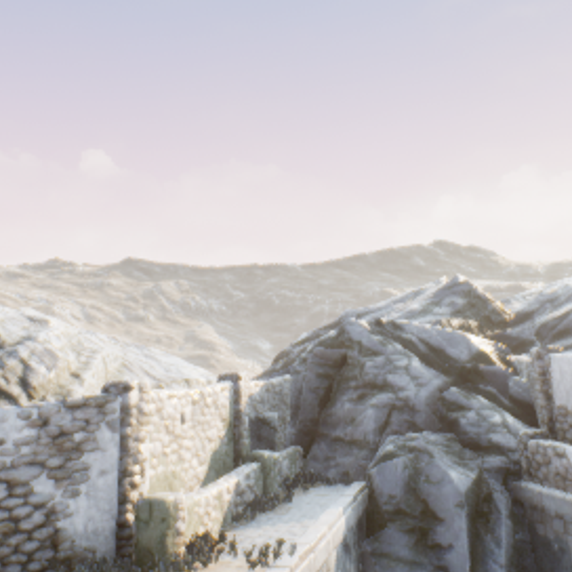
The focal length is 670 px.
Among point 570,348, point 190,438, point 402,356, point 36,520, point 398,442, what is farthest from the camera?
point 570,348

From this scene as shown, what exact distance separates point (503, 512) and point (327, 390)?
23.4ft

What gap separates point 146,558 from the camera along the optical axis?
44.5 feet

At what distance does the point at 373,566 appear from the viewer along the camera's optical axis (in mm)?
18196

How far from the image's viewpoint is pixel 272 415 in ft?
72.0

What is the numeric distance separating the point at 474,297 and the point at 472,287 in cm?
49

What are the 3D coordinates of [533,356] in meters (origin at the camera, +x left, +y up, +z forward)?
(-7.00, -1.87, 19.03)

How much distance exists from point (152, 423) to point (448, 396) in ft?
30.8

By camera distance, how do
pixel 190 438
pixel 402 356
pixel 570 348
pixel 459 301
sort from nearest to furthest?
1. pixel 190 438
2. pixel 402 356
3. pixel 570 348
4. pixel 459 301

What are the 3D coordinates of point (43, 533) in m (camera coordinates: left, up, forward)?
(4.09, -4.07, 13.60)

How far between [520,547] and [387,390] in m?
5.39

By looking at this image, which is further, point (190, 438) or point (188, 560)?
point (190, 438)

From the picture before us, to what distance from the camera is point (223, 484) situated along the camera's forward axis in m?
16.8

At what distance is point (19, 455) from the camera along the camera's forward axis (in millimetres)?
13590

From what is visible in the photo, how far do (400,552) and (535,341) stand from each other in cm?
1242

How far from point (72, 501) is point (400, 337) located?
12.3 meters

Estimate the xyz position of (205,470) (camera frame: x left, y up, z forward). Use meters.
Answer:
(1.77, -4.15, 17.86)

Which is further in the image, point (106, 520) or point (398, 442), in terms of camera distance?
point (398, 442)

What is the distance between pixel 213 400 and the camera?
61.0 ft

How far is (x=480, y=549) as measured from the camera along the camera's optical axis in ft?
58.2

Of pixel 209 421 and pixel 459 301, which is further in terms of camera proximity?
pixel 459 301

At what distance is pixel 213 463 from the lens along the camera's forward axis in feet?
60.4

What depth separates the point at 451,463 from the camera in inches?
740
